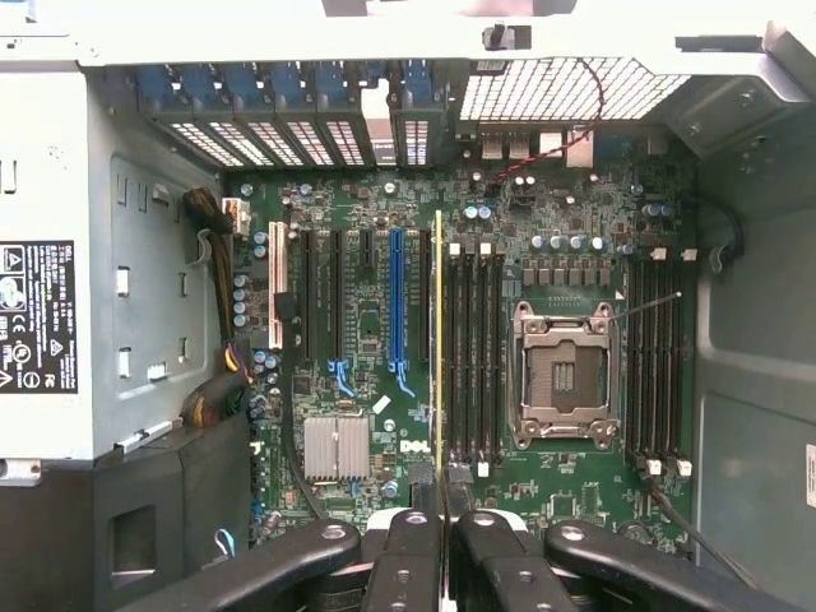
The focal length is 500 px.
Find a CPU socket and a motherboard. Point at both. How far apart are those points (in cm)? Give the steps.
CPU socket: pixel (562, 357), depth ≈ 34.6 cm
Motherboard: pixel (562, 330), depth ≈ 34.4 cm
Difference across the image ≈ 1.9 cm
Depth difference = 34.6 − 34.4 = 0.2 cm
Straight-line distance = √(difference across the image² + depth difference²) = √(1.9² + 0.2²) = 1.9 cm
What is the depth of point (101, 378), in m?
0.216
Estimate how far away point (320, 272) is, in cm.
35.1
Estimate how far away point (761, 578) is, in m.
0.282
